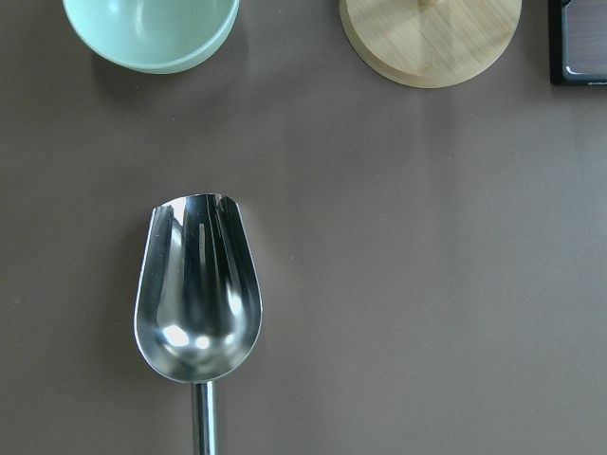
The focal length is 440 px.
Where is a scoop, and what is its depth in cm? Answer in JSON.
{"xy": [199, 300], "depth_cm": 34.1}
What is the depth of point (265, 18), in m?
0.371
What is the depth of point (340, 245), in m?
0.365
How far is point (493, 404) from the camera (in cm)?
35.7
